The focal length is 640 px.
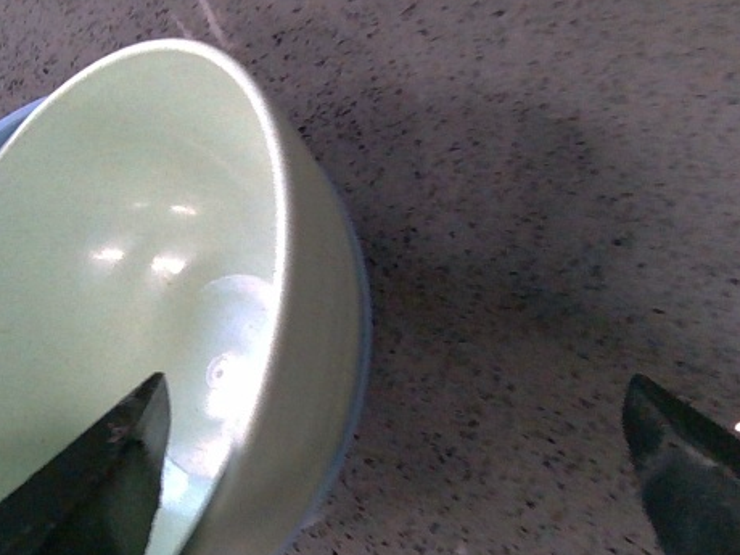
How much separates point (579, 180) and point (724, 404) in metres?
0.072

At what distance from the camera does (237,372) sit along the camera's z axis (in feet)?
0.626

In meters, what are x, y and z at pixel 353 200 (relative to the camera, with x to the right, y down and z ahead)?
(-0.006, -0.025, 0.203)

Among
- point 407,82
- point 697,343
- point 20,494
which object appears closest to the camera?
point 20,494

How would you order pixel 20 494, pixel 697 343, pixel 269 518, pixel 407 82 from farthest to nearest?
1. pixel 407 82
2. pixel 697 343
3. pixel 269 518
4. pixel 20 494

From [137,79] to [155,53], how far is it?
0.014 m

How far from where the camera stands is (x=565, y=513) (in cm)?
17.6

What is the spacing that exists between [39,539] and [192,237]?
0.134m

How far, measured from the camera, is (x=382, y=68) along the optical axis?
0.211 meters

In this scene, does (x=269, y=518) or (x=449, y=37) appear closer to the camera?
(x=269, y=518)

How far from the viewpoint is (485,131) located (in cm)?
20.1

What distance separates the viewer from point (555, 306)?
18.7cm

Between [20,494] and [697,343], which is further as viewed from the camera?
[697,343]

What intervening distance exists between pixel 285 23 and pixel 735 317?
6.65 inches

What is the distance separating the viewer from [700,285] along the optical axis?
7.18 inches

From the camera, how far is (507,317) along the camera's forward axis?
0.620 ft

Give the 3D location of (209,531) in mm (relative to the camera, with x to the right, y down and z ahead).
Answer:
(-22, 35, 88)

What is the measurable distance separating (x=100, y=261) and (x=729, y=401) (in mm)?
179

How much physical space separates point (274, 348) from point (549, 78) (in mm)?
150

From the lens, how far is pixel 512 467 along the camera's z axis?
0.180m

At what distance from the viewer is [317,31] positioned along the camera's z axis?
0.715 feet

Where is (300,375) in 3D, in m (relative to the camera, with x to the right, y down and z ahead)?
(-0.011, 0.015, 0.098)

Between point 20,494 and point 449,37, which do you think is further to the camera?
point 449,37
